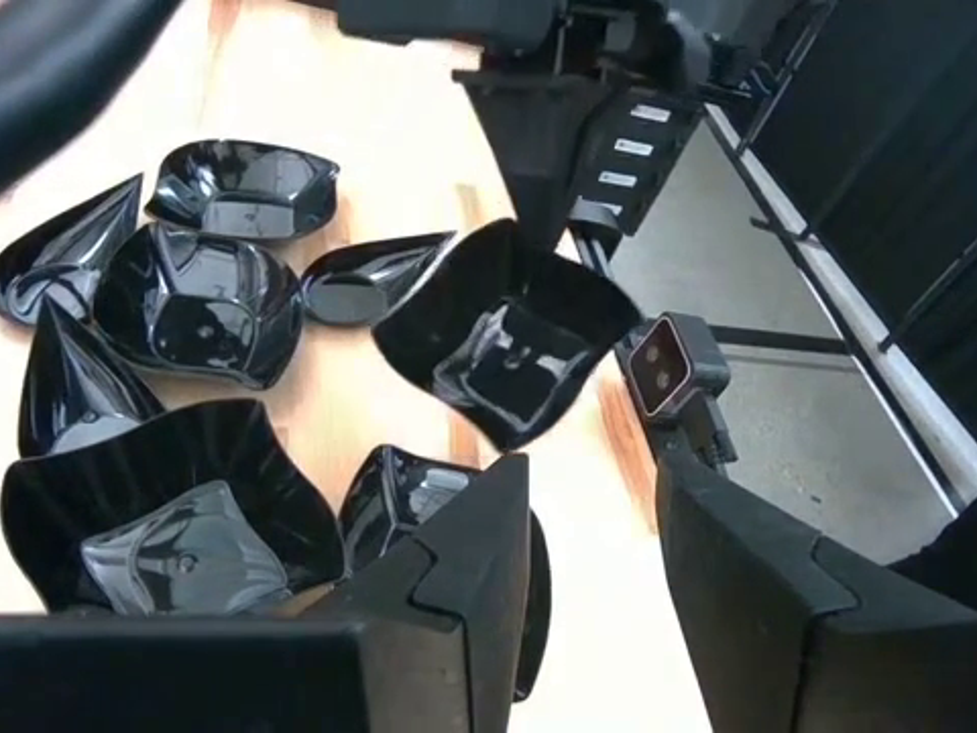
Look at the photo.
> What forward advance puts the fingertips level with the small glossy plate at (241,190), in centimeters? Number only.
27.1
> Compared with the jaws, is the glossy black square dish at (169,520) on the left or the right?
left
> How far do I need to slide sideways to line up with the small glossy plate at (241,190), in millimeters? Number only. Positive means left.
+172
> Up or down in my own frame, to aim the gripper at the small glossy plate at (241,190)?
up
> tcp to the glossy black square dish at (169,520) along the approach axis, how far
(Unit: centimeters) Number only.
11.7
